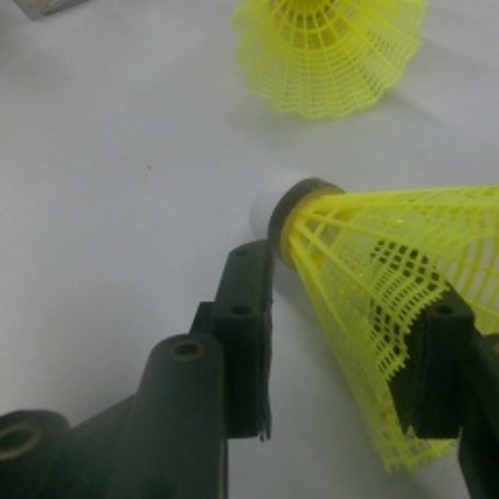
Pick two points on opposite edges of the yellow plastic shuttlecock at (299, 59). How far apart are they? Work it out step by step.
True size ≈ 6.5 cm
Edge pixels: (238, 59), (408, 59)
Apparent size = 408 - 238 = 170 px
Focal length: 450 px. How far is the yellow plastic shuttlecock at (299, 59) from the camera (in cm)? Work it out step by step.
Distance from the camera = focal length × true size / apparent size = 450 × 6.5 / 170 = 17.2 cm
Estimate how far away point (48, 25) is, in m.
0.24
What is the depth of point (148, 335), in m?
0.14
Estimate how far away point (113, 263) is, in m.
0.15
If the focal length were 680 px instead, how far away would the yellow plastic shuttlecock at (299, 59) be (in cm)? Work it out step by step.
Distance from the camera = focal length × true size / apparent size = 680 × 6.5 / 170 = 26.0 cm
